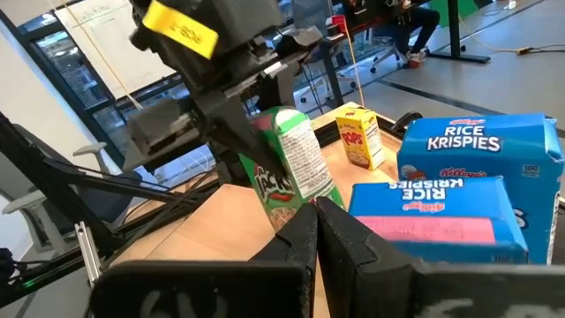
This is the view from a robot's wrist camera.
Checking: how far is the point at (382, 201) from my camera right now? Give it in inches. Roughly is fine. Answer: It's 5 in away.
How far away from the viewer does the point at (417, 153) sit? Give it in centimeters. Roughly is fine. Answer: It's 17 cm away.
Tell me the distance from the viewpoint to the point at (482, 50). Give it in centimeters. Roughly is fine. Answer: Close to 294 cm.
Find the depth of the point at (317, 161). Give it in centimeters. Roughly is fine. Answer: Depth: 24 cm.
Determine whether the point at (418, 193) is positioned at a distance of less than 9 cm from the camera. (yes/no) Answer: No.
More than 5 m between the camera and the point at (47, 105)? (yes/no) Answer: No.
